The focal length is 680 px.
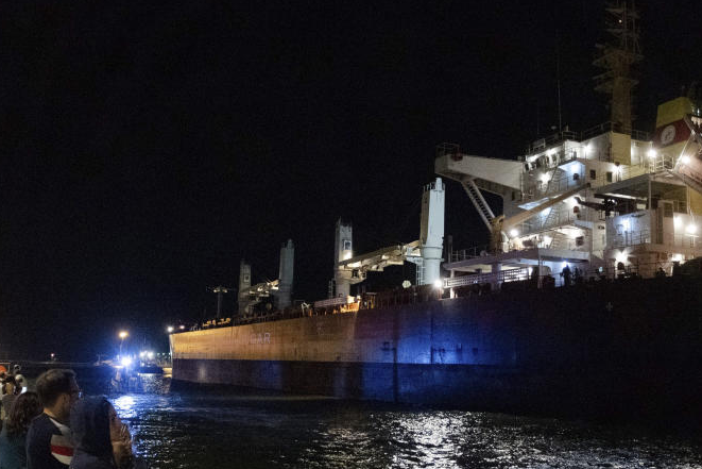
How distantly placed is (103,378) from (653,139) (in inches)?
2657

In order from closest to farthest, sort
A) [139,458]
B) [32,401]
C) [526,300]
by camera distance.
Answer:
[139,458] → [32,401] → [526,300]

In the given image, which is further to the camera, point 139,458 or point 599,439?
point 599,439

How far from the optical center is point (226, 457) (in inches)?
570

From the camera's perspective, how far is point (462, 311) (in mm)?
27984

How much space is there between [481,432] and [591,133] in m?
17.6

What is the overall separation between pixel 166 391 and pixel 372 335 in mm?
18963

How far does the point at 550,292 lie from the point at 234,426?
11.8 m

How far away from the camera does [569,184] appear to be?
30.1 m

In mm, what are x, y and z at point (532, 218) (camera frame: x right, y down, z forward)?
(8536, -740, 31640)

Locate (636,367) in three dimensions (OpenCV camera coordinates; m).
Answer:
(9.06, 4.21, 21.01)

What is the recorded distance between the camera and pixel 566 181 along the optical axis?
3039 cm

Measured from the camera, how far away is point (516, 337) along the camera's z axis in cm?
2501

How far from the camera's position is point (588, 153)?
3072cm

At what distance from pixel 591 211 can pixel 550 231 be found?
1946 mm

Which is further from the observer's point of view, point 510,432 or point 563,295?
point 563,295

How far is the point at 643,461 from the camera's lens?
13.3 metres

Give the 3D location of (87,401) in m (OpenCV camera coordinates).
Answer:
(-1.12, 0.71, 2.96)

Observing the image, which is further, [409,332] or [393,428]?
[409,332]

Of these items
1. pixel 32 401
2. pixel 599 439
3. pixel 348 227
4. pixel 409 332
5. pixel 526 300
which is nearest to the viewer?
pixel 32 401

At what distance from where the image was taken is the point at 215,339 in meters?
60.5

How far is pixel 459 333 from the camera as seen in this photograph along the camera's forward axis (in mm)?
27959

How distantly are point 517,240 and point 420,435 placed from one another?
1607cm
